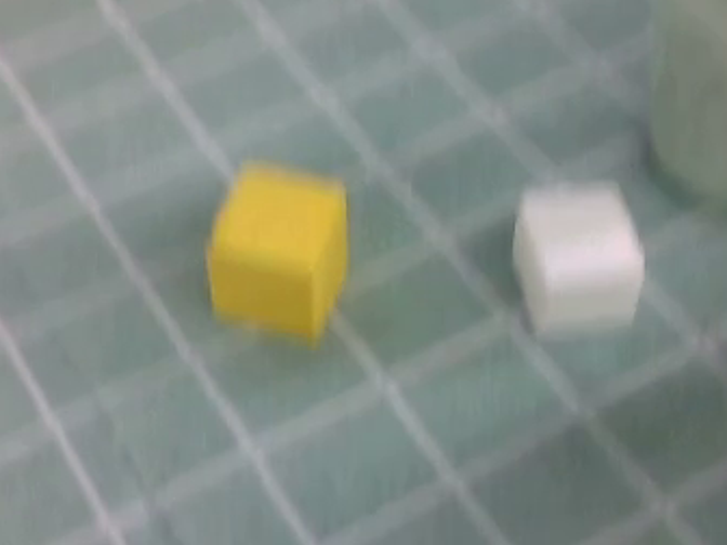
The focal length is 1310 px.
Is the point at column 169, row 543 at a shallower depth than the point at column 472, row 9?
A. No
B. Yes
B.

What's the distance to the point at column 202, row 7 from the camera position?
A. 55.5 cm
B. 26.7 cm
A.

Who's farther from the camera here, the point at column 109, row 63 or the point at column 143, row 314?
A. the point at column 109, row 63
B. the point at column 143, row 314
A.

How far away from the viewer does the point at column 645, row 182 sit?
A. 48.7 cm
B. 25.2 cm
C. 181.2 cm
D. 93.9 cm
A.

